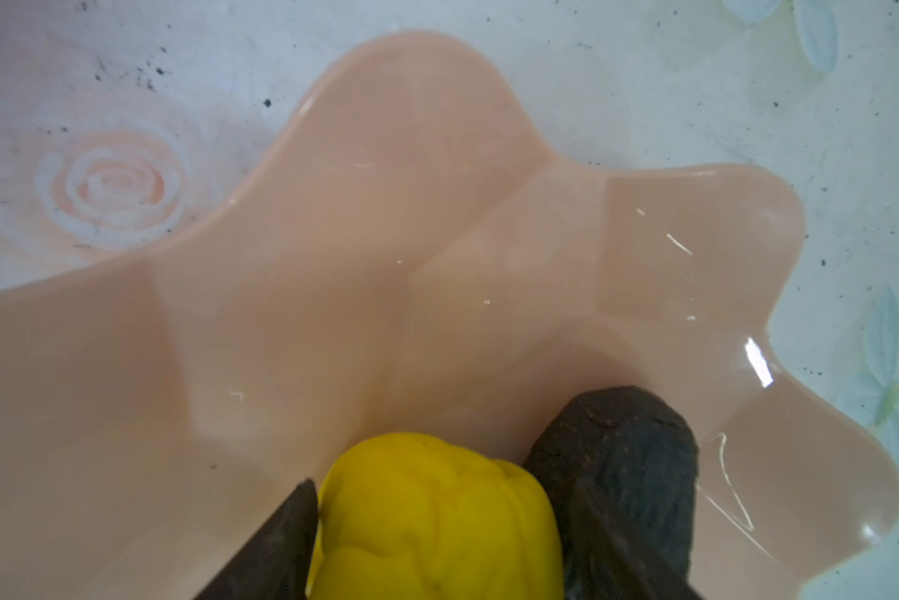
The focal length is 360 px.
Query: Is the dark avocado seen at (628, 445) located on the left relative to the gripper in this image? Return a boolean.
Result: False
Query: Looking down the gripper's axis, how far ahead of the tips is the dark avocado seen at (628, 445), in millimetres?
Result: 7 millimetres.
